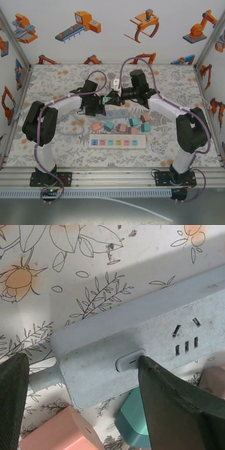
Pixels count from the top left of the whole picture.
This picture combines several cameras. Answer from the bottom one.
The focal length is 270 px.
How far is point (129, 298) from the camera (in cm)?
16.3
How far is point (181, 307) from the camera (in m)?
0.143
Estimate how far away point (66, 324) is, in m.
0.157
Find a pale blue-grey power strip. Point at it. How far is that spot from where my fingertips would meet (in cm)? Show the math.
Where the fingertips would meet: pixel (82, 360), depth ≈ 14.9 cm
Pale blue-grey power strip: pixel (186, 326), depth ≈ 15.0 cm
Ahead = object depth - fingertip depth = 15.0 - 14.9 = 0.1 cm
Right of the fingertips ≈ 5.8 cm
Down from the fingertips ≈ -1.8 cm
Total distance = √(ahead² + right² + down²) = √(0.1² + 5.8² + (-1.8)²) = 6.1 cm
